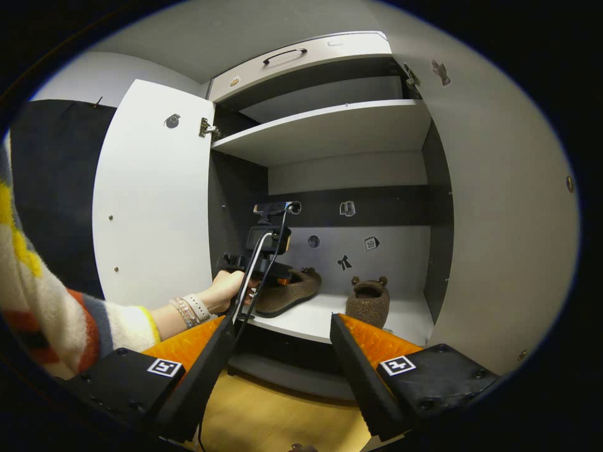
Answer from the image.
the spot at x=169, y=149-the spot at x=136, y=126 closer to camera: the spot at x=136, y=126
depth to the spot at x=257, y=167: 23.9 inches
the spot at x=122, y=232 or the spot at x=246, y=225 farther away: the spot at x=246, y=225
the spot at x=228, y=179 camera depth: 19.2 inches
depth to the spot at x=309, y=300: 19.4 inches
